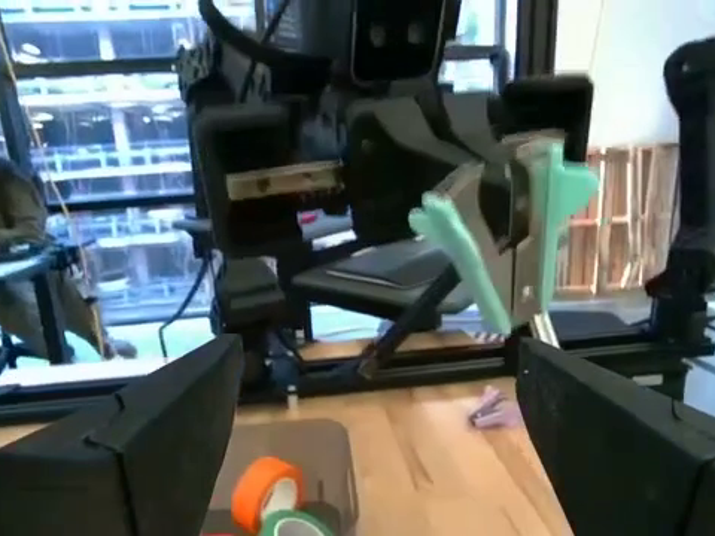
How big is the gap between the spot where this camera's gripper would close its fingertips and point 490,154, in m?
0.10

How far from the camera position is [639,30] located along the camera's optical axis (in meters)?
2.92

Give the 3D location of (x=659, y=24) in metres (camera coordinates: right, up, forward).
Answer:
(1.770, 1.434, 2.930)

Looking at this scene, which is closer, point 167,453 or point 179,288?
point 167,453

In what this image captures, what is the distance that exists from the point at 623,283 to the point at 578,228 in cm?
55.9

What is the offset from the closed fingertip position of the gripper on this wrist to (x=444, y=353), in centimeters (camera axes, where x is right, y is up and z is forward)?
(11.9, -10.2, 58.6)

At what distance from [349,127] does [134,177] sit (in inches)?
133.09

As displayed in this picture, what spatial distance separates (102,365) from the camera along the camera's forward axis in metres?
0.71

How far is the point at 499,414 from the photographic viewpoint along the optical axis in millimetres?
560

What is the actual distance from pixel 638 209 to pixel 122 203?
138.49 inches

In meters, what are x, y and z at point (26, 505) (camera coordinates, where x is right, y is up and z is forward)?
(-0.030, -0.022, 0.042)

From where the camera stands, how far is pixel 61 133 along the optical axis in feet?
9.97

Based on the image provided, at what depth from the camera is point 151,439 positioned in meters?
0.06

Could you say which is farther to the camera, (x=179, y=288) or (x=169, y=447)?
(x=179, y=288)

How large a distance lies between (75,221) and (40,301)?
1302 millimetres

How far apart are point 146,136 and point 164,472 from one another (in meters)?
3.50

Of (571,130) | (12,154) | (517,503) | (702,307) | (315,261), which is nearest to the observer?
(571,130)

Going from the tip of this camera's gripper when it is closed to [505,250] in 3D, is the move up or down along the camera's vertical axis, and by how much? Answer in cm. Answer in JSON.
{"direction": "up", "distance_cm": 2.5}

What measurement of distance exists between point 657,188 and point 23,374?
3778 millimetres

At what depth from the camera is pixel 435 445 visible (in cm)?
51.6

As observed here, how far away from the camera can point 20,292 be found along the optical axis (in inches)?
80.01

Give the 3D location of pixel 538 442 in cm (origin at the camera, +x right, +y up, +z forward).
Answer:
(3.6, -3.5, 9.7)

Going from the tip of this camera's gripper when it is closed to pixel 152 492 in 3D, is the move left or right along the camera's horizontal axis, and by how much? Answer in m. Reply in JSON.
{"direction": "left", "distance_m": 0.032}

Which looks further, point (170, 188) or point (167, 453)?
point (170, 188)

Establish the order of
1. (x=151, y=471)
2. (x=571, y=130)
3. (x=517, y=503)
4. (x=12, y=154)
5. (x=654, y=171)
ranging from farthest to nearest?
1. (x=654, y=171)
2. (x=12, y=154)
3. (x=517, y=503)
4. (x=571, y=130)
5. (x=151, y=471)

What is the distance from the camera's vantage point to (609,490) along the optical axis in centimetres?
7.6

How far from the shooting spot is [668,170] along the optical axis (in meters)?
3.37
